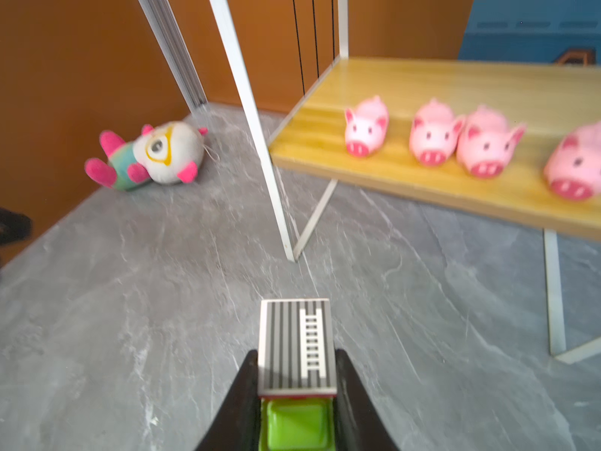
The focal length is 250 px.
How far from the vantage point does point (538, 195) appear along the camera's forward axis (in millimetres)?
156

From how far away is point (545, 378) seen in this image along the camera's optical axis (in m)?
0.236

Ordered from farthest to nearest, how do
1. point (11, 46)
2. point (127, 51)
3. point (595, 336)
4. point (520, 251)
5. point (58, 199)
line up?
point (127, 51), point (58, 199), point (11, 46), point (520, 251), point (595, 336)

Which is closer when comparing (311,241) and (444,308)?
(444,308)

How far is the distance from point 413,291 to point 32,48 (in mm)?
689

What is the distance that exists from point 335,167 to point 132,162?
40.9 cm

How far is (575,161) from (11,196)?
28.66 inches

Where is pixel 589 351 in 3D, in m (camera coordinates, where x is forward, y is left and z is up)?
(0.210, -0.236, -0.096)

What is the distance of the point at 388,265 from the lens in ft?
1.054

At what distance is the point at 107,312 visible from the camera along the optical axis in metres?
0.337

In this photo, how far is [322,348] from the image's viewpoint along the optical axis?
0.086 meters

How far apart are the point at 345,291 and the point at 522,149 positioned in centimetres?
20.7

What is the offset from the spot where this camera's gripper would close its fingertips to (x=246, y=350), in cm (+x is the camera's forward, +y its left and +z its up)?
(18.9, 6.0, -8.1)

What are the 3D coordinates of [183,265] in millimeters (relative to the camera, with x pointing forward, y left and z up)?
(364, 170, -53)

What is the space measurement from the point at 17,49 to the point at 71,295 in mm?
385

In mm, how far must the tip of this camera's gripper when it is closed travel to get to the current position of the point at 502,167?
164

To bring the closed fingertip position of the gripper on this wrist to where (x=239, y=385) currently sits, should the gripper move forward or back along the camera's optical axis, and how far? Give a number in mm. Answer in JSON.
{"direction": "back", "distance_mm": 19}

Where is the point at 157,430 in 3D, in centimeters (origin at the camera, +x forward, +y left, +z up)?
(25.3, 14.2, -18.9)

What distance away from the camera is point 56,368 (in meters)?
0.303

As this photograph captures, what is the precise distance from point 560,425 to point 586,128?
0.225m

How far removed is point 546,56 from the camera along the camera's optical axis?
338 mm

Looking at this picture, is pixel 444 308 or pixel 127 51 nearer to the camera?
pixel 444 308

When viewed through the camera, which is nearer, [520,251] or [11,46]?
[520,251]

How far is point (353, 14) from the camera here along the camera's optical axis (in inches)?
16.09

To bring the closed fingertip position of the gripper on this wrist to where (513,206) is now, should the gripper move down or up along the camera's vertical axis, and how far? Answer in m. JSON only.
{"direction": "up", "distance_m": 0.060}

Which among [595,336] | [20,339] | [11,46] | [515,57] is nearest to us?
[595,336]

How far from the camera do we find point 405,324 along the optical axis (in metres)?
0.279
